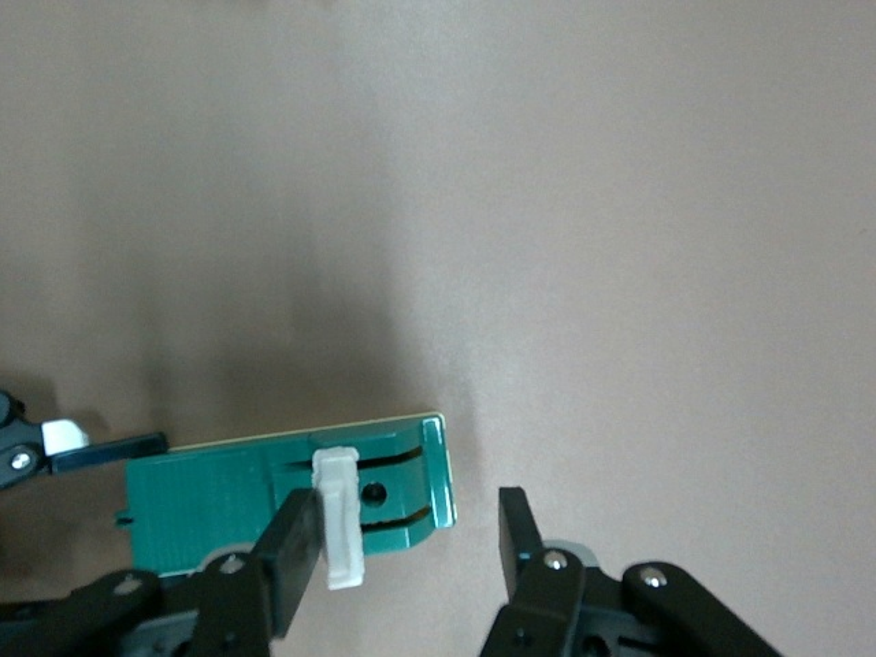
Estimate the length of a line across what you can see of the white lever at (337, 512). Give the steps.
Physical size ≈ 3.9 cm
Endpoints: (333, 448), (343, 589)
Size in pixels = √((343 - 333)² + (589 - 448)²) = 141 px
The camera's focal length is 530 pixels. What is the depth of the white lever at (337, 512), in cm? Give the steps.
Distance = focal length × physical size / size in pixels = 530 × 3.9 / 141 = 14.7 cm
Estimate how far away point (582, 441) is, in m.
0.239
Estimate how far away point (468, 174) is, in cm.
24.1
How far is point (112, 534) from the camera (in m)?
0.216
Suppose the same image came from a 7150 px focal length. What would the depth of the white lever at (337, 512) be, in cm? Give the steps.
Distance = focal length × physical size / size in pixels = 7150 × 3.9 / 141 = 197.8 cm
